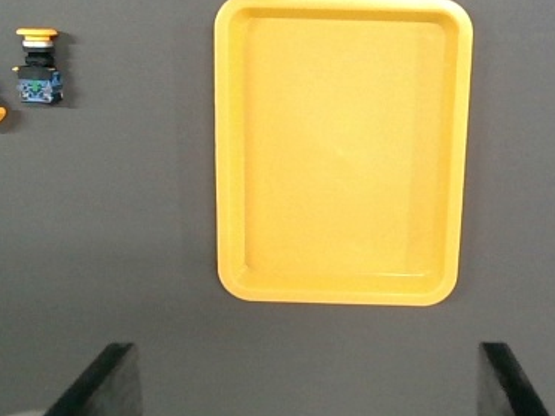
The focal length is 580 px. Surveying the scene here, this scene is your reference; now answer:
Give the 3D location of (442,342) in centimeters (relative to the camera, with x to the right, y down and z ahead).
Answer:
(19.4, 15.8, 67.7)

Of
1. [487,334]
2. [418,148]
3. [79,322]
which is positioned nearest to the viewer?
[418,148]

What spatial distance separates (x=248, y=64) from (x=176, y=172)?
0.480ft

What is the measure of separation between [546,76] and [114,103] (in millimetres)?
474

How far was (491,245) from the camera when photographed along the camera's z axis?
640 mm

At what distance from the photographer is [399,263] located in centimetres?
65.8

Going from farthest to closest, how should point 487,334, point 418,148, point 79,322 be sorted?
point 79,322, point 487,334, point 418,148

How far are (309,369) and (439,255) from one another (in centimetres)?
20.9

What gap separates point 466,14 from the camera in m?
0.553

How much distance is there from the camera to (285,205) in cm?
65.5

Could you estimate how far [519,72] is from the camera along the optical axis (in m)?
0.587

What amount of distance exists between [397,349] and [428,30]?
1.210 feet

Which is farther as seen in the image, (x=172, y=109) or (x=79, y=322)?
(x=79, y=322)

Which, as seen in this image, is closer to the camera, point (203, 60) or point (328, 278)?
point (203, 60)

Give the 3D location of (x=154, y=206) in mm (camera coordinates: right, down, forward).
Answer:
(-138, -3, 677)

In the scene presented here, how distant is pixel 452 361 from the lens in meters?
0.682

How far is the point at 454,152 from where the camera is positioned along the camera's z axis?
0.594 metres

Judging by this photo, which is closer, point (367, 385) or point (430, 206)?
point (430, 206)

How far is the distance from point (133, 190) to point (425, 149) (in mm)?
332

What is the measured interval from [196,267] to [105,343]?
0.151 m

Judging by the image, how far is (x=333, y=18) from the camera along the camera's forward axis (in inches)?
23.36

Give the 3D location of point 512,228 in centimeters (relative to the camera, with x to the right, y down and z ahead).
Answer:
(26.5, 2.4, 63.2)

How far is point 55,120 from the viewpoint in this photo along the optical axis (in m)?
0.665
